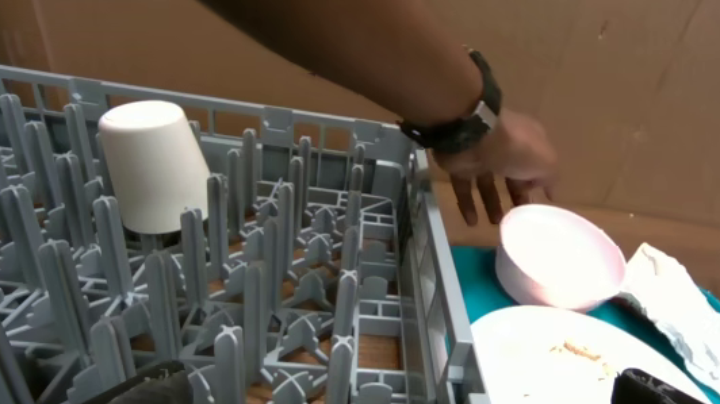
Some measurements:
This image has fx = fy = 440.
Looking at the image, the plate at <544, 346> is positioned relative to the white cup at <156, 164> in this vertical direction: down.
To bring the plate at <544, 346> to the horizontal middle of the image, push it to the left.
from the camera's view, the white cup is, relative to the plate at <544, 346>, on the left.
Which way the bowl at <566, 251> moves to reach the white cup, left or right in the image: left.
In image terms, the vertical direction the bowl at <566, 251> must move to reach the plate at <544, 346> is down.
